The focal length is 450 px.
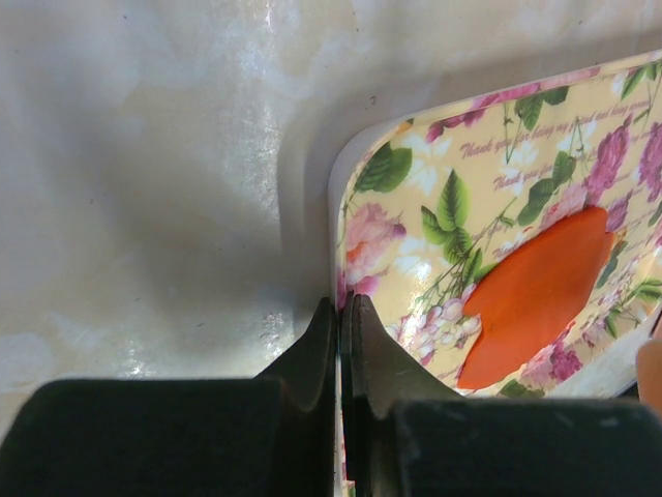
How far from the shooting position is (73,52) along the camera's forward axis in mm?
81

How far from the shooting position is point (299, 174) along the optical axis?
0.394ft

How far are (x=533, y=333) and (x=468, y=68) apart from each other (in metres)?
0.172

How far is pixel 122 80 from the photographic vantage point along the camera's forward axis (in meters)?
0.088

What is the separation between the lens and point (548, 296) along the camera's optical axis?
0.775 feet

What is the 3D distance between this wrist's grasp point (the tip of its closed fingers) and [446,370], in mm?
92

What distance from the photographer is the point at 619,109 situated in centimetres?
18.5

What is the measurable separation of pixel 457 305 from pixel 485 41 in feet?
0.346

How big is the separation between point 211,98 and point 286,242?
0.149 feet

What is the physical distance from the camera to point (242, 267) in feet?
0.409

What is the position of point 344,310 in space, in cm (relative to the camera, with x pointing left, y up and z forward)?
(-0.4, -1.8, 13.1)

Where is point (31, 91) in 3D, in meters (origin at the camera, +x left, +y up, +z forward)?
(0.054, 0.028, 0.081)

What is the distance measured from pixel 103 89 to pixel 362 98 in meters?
0.062

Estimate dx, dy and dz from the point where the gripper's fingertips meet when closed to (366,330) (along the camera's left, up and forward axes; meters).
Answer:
(-0.003, -0.001, -0.040)

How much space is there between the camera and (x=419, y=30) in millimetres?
117

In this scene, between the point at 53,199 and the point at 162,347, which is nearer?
the point at 53,199

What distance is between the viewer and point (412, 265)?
6.30 inches

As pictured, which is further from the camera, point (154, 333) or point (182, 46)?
point (154, 333)

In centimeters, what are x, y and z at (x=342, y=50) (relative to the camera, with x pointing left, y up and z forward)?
(-0.3, 4.8, 10.9)

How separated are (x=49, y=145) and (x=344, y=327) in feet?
0.251

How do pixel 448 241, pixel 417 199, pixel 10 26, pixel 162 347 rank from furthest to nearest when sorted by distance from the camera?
1. pixel 448 241
2. pixel 417 199
3. pixel 162 347
4. pixel 10 26

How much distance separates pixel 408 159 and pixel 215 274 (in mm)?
65

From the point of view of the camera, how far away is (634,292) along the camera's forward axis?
1.073 ft

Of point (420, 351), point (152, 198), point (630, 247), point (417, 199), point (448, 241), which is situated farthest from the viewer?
point (630, 247)

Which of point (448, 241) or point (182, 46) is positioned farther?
point (448, 241)

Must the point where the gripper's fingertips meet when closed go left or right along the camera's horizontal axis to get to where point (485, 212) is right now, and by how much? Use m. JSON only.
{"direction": "right", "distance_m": 0.053}

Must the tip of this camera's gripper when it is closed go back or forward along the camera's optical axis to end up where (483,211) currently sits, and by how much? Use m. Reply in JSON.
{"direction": "forward", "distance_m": 0.019}
